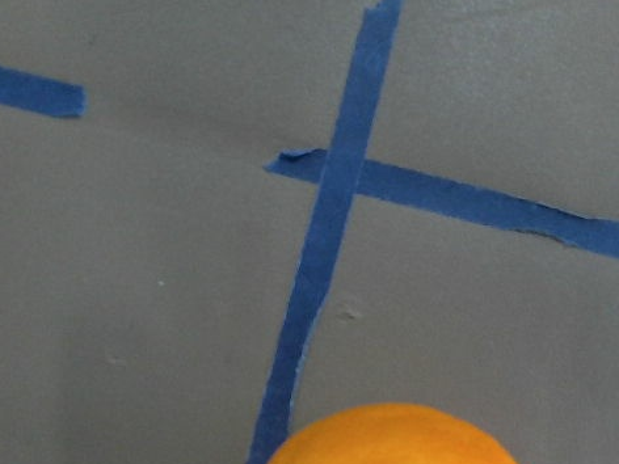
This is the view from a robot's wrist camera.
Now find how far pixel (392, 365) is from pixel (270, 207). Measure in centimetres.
5.4 centimetres
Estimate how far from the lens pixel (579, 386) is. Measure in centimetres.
16.0 centimetres
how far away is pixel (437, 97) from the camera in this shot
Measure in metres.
0.167 metres
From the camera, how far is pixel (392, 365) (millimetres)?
163 millimetres
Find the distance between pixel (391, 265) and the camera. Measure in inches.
6.5 inches
